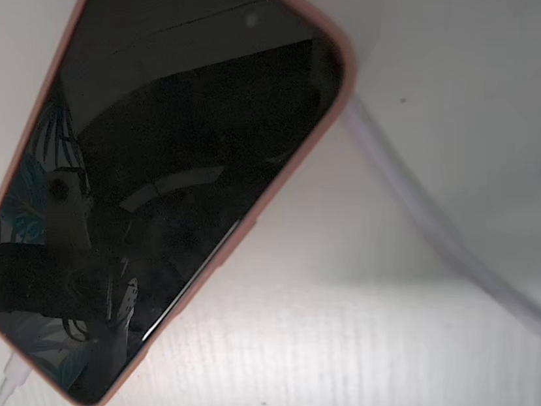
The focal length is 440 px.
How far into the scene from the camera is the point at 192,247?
0.133 m

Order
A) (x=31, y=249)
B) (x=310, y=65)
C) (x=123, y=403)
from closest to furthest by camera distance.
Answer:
(x=310, y=65) → (x=31, y=249) → (x=123, y=403)

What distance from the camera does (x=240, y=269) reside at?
0.478 feet

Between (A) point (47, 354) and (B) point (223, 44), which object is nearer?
(B) point (223, 44)

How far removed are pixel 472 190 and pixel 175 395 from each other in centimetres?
11.3

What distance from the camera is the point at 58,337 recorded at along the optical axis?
0.488 ft

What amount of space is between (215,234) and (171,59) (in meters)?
0.048

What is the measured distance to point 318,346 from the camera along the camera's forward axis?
14.8 cm

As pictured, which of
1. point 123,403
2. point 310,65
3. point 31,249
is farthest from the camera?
point 123,403

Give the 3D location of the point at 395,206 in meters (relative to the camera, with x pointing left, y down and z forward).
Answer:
(-0.032, 0.001, 0.136)

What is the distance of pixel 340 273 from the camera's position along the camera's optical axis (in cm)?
14.2

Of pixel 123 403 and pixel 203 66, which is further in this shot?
pixel 123 403

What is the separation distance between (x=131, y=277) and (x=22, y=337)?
5.7 cm

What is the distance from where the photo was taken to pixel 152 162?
12.9cm

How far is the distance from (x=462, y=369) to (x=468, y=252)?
33 mm

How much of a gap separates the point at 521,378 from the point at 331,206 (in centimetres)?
6.6

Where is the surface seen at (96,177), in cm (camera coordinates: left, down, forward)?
(5.5, -0.8, 13.3)

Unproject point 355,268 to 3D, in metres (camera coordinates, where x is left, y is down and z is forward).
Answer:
(-0.023, 0.018, 0.141)

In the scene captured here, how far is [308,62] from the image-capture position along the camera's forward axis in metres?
0.117

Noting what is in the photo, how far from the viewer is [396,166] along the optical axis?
0.437 ft

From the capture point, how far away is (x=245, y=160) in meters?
0.125

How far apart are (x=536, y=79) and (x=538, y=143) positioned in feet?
0.046

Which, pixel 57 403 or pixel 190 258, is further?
pixel 57 403
